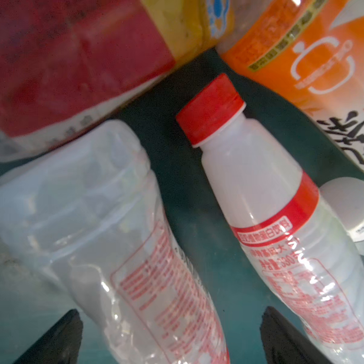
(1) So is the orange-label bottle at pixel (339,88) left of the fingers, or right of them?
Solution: Right
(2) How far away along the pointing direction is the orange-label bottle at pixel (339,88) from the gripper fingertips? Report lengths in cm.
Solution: 3.3 cm
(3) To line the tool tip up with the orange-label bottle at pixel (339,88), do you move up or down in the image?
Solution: Up
